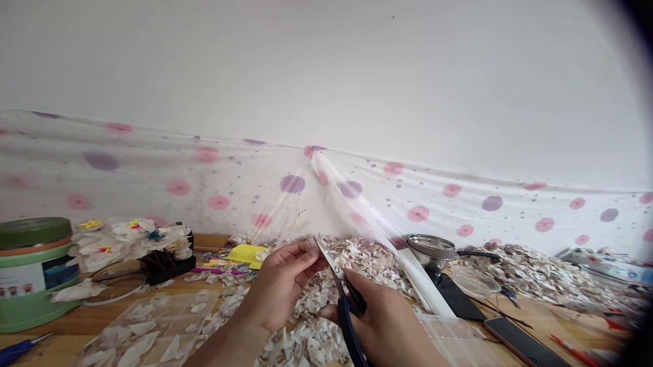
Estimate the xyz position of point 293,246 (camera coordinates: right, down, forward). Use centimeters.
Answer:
(-4.9, 11.6, 22.7)

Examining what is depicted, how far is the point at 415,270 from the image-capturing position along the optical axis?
1.724 ft

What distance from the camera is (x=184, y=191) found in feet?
1.945

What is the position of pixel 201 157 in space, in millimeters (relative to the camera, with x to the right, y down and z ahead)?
(-446, -127, 559)

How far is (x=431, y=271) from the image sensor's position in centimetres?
58.5

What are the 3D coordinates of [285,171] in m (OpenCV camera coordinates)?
(-0.157, -0.061, 0.587)

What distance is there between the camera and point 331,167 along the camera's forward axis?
591mm

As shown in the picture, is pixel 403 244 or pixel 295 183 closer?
pixel 295 183

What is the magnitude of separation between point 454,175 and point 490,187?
0.200m

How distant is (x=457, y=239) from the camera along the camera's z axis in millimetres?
723

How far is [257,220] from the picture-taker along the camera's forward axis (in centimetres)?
62.5

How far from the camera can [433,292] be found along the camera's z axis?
449 millimetres

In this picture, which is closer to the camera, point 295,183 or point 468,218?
point 295,183

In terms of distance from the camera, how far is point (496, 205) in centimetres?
70.5

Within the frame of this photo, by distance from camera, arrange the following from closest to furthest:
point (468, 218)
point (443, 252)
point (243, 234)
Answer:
point (443, 252) → point (243, 234) → point (468, 218)

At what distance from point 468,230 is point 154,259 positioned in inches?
43.42

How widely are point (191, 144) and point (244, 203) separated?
315 mm

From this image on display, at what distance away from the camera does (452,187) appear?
2.159ft

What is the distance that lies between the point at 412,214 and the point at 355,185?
304 millimetres

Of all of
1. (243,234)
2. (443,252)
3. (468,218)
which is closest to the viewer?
(443,252)

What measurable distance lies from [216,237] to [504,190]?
120.6 centimetres

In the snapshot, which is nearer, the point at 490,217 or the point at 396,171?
the point at 396,171

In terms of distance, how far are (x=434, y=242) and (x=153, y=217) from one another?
3.624 feet
